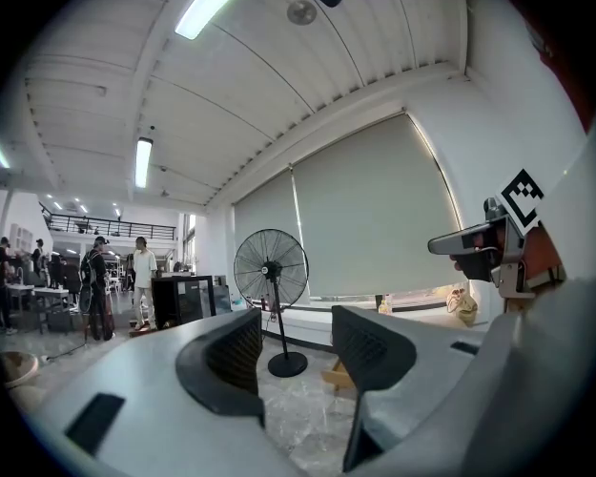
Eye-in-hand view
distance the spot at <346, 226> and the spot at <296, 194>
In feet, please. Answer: 3.0 feet
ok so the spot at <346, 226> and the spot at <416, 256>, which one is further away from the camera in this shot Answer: The spot at <346, 226>
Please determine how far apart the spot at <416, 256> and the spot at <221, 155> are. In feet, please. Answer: 9.8 feet
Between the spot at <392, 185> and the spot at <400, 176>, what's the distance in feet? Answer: 0.4 feet
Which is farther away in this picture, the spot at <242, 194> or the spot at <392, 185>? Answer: The spot at <242, 194>
